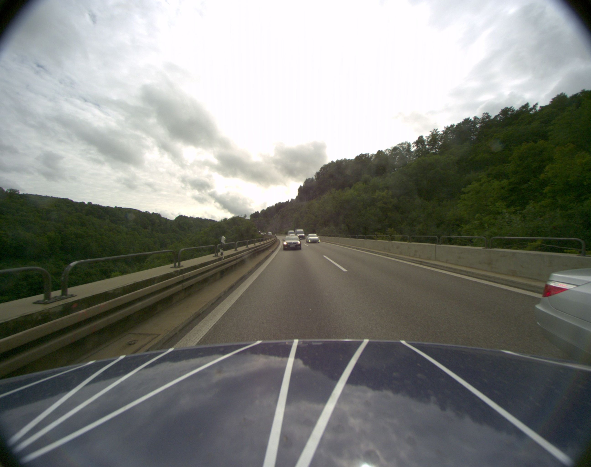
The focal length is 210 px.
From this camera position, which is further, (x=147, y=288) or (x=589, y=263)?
(x=147, y=288)

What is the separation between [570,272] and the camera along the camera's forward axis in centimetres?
213

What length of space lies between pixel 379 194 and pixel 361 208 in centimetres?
775

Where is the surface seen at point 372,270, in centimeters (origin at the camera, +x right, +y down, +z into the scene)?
(324, 147, 881)

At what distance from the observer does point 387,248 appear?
46.7 feet

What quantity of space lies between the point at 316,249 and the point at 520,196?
25134mm

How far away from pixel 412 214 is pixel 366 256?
48.2 meters

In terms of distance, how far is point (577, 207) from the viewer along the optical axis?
12.3 metres

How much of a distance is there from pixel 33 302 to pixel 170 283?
2.08 meters

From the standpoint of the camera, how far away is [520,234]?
12300 mm

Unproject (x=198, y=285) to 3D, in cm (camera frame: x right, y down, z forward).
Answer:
(-240, 121, 509)

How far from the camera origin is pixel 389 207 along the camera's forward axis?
61.1m

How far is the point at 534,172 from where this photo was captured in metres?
21.4

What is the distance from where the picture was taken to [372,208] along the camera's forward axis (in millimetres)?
61312

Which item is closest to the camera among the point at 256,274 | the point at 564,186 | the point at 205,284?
the point at 205,284

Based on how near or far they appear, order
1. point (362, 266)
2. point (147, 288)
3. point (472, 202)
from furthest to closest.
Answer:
point (472, 202) → point (362, 266) → point (147, 288)

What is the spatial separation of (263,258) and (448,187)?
241 feet

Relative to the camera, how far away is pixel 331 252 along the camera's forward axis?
54.6 feet

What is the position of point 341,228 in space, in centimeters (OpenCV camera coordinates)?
(1316, -210, 6090)

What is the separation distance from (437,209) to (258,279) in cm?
5492

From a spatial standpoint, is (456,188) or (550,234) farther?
(456,188)

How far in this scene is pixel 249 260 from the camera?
11.5m
